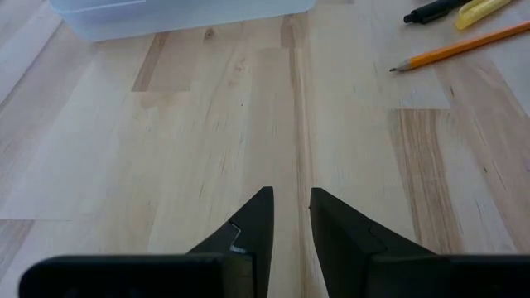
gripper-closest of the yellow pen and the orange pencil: orange pencil
